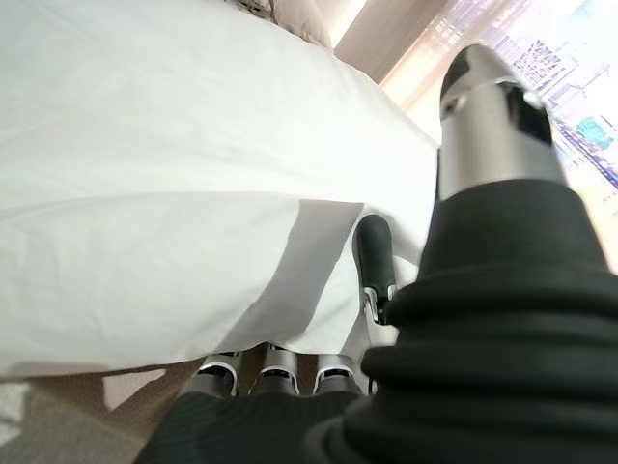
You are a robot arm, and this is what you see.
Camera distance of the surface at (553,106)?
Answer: 205.5 cm
